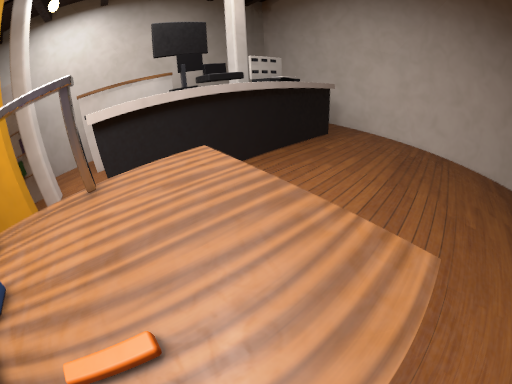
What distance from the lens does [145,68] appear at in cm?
366.1

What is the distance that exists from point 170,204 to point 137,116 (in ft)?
5.876

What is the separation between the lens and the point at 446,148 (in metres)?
2.729

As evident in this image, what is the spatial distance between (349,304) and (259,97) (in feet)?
8.961

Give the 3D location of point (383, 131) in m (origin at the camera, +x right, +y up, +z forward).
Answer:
(2.879, 1.366, 3.808)

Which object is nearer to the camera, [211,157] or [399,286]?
[399,286]

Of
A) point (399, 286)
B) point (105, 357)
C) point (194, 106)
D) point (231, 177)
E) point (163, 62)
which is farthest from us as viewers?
point (163, 62)

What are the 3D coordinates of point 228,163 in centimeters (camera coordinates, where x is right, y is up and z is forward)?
(-8.0, 8.3, 58.3)

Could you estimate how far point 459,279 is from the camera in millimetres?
830

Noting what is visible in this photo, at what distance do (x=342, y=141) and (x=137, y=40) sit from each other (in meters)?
5.079

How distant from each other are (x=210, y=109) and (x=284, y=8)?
4.974 m

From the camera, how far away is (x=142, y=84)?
9.465 feet

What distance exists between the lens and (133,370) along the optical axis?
0.418ft

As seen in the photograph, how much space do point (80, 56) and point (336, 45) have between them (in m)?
5.927

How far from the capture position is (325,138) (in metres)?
3.632

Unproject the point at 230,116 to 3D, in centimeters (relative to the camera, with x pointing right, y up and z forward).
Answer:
(-31.6, 93.7, 238.1)

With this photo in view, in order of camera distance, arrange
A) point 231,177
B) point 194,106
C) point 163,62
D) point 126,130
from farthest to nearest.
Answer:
point 163,62 > point 194,106 > point 126,130 > point 231,177

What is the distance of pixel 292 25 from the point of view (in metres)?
4.278

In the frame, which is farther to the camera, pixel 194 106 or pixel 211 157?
pixel 194 106

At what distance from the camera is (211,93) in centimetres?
201.0

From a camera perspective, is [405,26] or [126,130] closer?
[126,130]

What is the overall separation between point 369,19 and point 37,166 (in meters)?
6.601

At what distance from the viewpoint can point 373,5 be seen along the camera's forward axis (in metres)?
2.494
